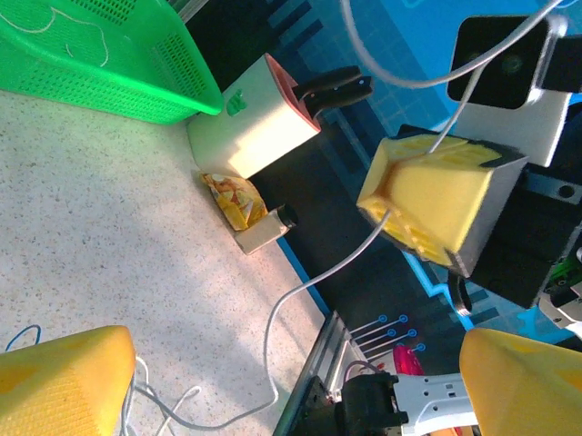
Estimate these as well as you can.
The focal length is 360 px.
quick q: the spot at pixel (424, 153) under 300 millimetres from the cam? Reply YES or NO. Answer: YES.
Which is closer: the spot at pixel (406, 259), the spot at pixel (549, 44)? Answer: spot at pixel (549, 44)
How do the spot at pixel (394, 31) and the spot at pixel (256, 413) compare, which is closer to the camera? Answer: spot at pixel (256, 413)
